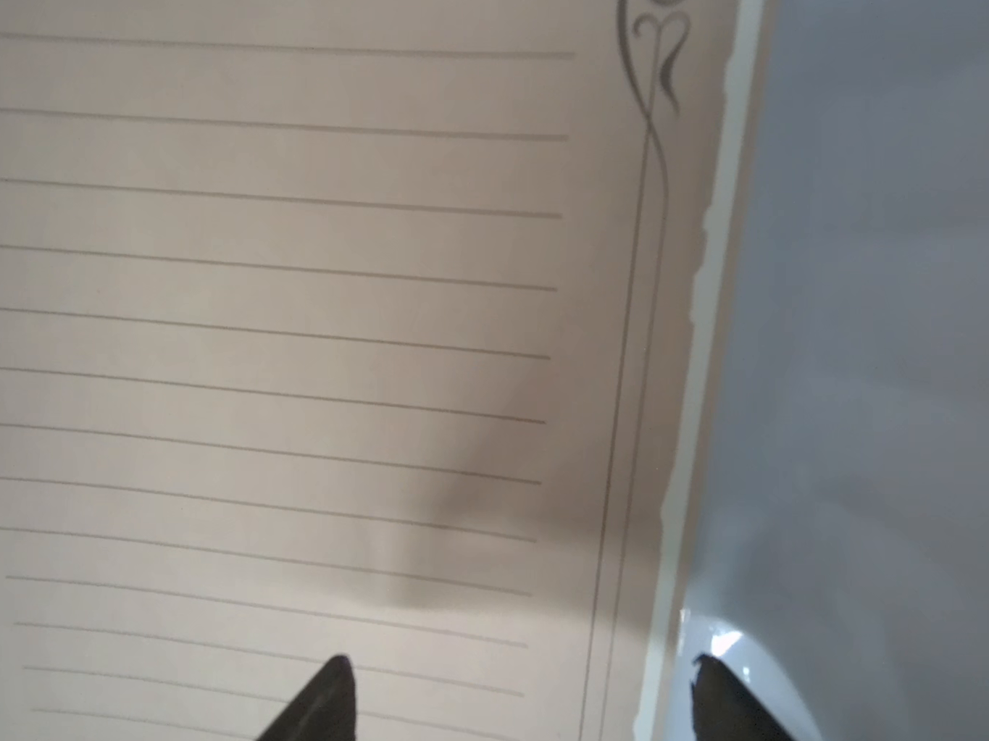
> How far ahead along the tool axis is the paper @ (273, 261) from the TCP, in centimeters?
3.4 cm
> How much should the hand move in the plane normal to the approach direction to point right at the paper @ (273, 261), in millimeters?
50 mm left, then 67 mm up
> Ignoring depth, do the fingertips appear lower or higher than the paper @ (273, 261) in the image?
lower
